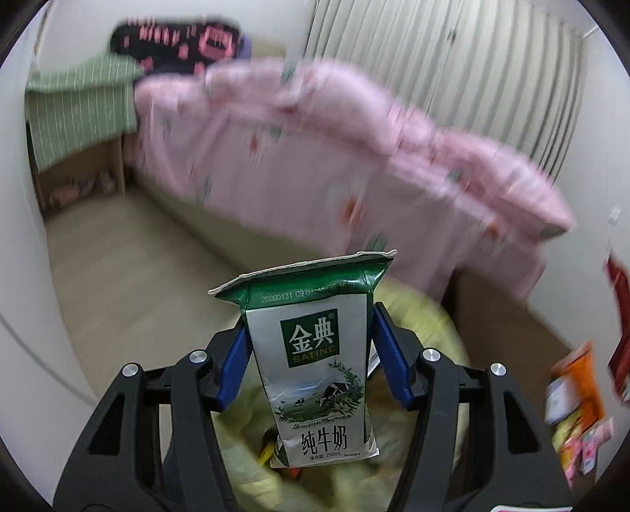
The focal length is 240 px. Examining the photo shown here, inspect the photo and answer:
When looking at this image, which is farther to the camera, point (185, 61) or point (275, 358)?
point (185, 61)

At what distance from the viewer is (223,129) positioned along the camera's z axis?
0.607 metres

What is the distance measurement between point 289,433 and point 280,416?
0.016 m

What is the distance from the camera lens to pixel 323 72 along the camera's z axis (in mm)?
422

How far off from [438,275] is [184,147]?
888 mm

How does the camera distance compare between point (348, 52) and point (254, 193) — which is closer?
point (254, 193)

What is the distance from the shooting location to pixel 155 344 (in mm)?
572

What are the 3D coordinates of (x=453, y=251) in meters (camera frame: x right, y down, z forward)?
(0.283, -0.001, 0.426)

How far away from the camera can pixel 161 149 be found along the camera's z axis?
823 millimetres

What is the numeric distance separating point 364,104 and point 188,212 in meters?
0.792

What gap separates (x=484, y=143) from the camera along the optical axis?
0.388m

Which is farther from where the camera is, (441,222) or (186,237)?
(186,237)

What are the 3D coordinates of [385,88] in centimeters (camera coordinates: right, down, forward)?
(66.8, -149.1, 176.8)

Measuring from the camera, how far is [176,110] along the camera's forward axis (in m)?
0.688

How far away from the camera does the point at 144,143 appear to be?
0.886 meters

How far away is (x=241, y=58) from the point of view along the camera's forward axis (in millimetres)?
1342

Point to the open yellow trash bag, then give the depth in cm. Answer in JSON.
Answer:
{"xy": [428, 327], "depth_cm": 22.1}

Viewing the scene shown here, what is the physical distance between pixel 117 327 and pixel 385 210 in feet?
2.761
